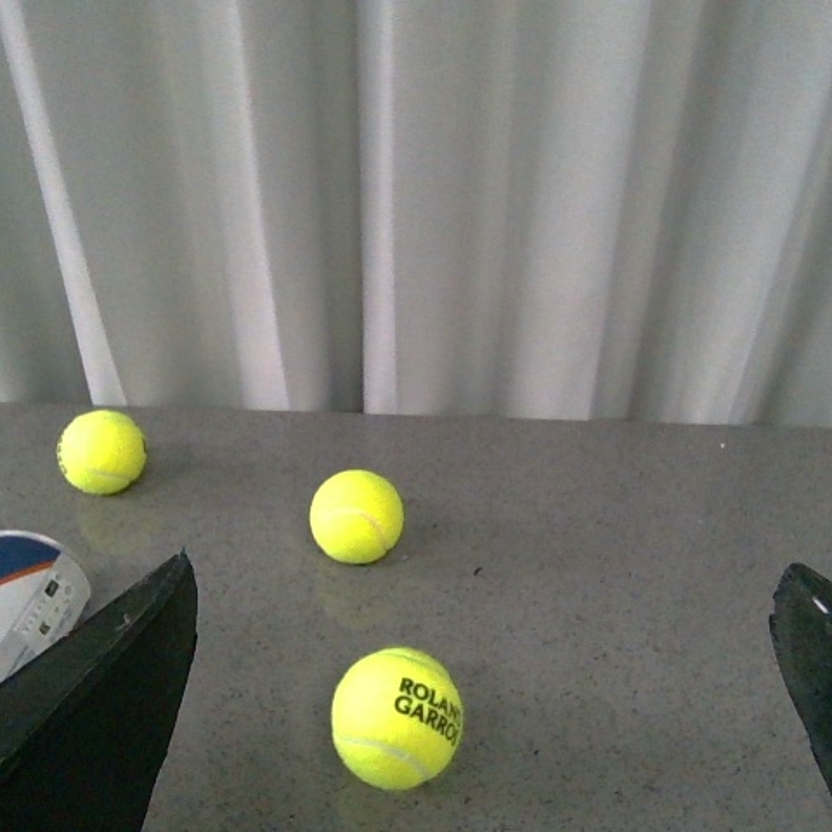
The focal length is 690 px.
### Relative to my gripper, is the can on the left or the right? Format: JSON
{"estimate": "left"}

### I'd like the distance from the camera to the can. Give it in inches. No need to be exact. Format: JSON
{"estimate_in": 15}

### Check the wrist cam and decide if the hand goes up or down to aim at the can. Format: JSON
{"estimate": "down"}

